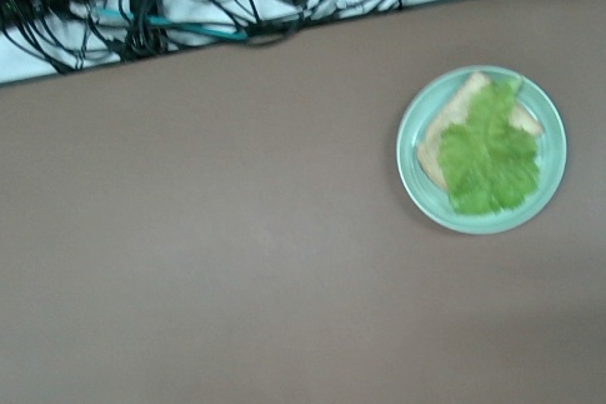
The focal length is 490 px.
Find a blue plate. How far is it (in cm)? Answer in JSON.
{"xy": [431, 199], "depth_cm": 60.1}
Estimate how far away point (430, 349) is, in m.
0.617
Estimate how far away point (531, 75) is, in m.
0.594
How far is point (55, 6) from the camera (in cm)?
67.2
